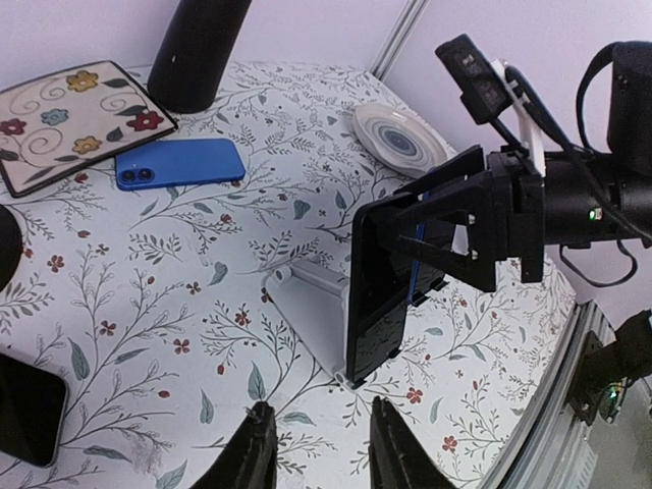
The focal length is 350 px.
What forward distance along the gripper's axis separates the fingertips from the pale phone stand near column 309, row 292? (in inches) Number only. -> 8
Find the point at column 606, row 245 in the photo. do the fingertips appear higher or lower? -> Lower
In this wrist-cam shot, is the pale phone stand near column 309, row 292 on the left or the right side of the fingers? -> left
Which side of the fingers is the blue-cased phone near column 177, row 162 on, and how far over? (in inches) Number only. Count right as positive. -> -6
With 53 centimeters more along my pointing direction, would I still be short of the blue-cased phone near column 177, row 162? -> No
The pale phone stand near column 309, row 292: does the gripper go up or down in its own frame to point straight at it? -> down
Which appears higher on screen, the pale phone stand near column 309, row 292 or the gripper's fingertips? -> The pale phone stand near column 309, row 292
